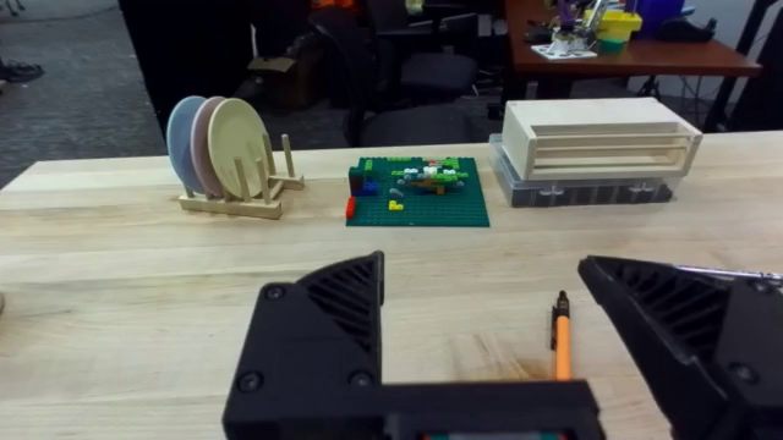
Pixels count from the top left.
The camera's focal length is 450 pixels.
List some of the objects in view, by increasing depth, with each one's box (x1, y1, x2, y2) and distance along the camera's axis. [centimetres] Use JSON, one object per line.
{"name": "orange pen", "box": [551, 291, 571, 380], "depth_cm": 36.6}
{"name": "pink plate", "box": [191, 97, 225, 197], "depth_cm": 49.3}
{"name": "blue plate", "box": [166, 97, 206, 193], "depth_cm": 49.3}
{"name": "wooden box", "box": [503, 98, 702, 181], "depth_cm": 49.9}
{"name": "clear plastic organizer", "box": [489, 134, 680, 208], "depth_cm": 52.3}
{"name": "yellow plate", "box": [208, 99, 267, 197], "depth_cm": 52.4}
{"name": "wooden dish rack", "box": [179, 134, 305, 219], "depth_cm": 52.7}
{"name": "green lego baseplate", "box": [346, 156, 489, 227], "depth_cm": 53.2}
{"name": "brown desk", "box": [504, 0, 761, 98], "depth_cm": 142.0}
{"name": "yellow bin", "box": [585, 10, 642, 42], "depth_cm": 145.3}
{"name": "black office chair", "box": [310, 7, 473, 147], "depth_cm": 183.5}
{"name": "black office chair", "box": [365, 0, 478, 100], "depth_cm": 214.2}
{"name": "cardboard box", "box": [248, 49, 324, 109], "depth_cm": 271.0}

